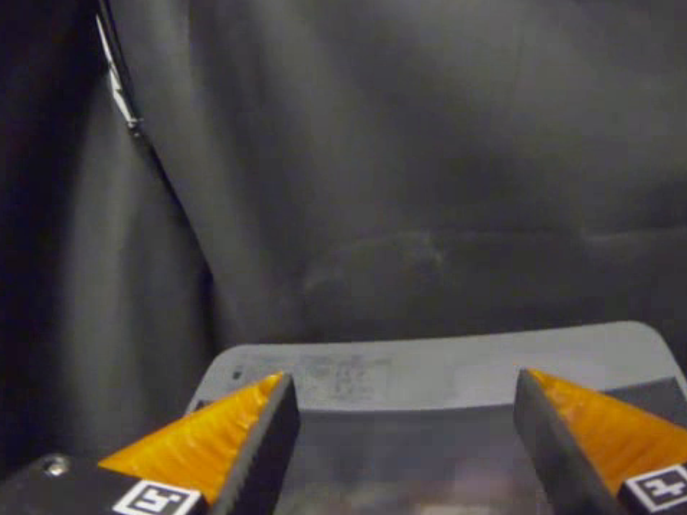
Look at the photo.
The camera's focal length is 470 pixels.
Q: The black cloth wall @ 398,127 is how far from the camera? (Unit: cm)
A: Approximately 27.2 cm
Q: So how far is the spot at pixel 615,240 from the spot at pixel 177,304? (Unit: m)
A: Approximately 0.330 m
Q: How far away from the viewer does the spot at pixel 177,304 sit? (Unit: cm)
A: Approximately 35.5 cm
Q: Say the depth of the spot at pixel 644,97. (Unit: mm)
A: Approximately 229 mm
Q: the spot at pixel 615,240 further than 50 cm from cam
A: No
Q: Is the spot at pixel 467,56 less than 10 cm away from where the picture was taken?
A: No
